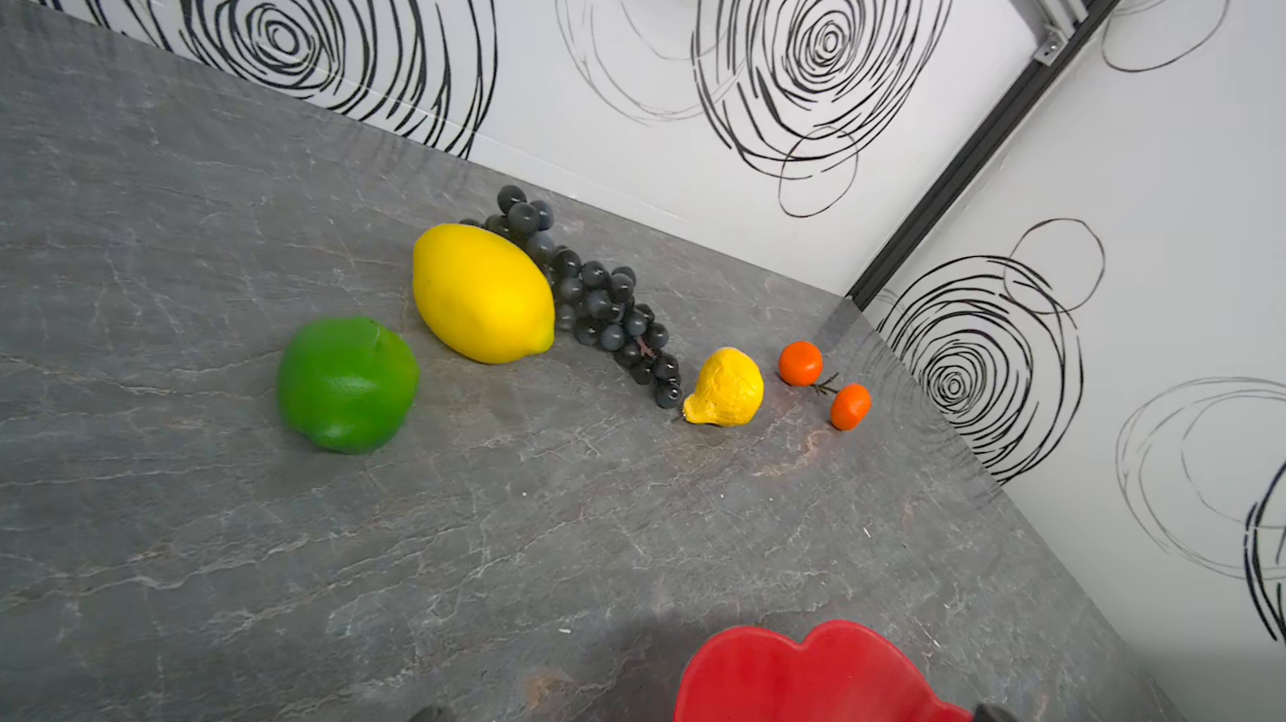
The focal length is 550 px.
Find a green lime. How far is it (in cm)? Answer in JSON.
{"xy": [346, 370], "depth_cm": 22.4}
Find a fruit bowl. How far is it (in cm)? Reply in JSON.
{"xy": [820, 717], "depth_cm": 26.8}
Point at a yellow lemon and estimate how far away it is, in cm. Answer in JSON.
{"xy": [482, 292], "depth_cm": 30.0}
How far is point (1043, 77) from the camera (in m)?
0.727
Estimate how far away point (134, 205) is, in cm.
27.1
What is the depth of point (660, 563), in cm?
30.7
